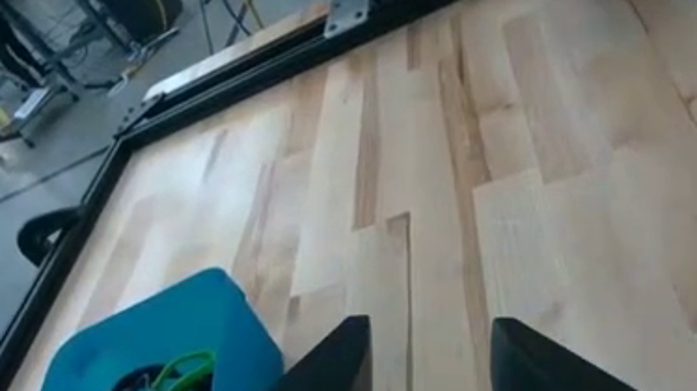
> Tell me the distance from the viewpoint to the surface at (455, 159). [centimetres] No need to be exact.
42 centimetres or so.
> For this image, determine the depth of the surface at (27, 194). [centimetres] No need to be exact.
Roughly 357 centimetres from the viewpoint.
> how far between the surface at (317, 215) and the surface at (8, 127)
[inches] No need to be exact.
Around 173 inches, point to point.
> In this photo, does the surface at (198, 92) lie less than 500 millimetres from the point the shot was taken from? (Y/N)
N
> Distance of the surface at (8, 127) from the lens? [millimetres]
It's about 4183 millimetres away.
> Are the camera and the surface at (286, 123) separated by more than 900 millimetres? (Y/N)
N
